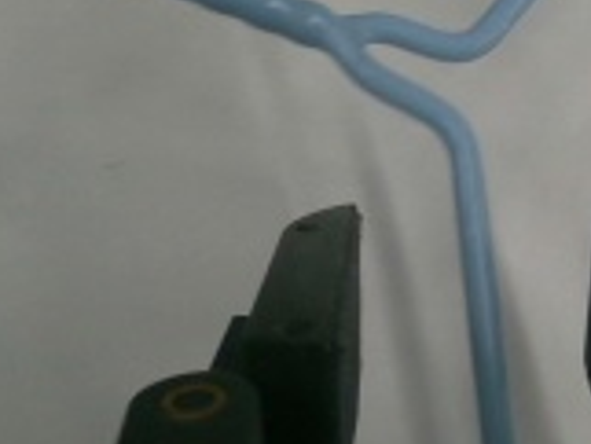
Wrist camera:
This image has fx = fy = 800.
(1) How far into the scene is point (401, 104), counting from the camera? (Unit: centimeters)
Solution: 14.6
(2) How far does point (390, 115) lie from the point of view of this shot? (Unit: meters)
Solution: 0.145
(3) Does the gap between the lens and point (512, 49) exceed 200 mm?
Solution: no
